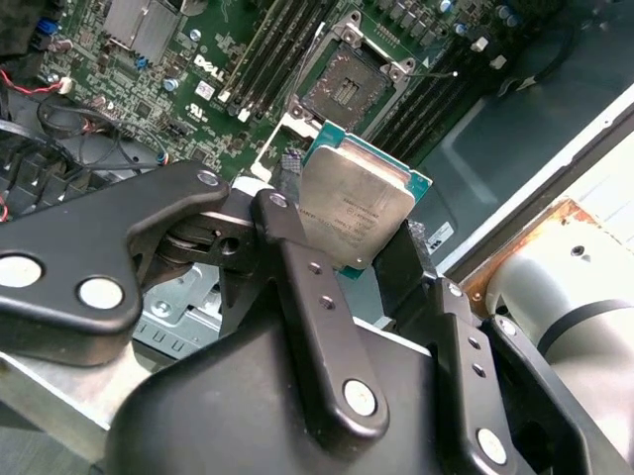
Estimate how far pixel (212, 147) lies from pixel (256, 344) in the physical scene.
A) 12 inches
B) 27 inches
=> A
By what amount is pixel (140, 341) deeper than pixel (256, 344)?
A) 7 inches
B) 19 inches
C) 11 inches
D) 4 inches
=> C
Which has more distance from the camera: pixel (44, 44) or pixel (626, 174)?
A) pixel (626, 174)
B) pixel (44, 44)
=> A
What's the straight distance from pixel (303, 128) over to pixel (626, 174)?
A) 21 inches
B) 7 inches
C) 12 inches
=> C
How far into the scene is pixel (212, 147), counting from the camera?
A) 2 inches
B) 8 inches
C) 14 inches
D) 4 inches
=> C
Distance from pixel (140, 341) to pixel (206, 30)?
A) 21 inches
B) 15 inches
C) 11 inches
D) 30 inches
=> C
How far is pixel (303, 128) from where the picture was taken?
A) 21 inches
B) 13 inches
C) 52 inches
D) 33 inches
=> B
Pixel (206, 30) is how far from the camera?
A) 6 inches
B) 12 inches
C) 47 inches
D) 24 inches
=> B
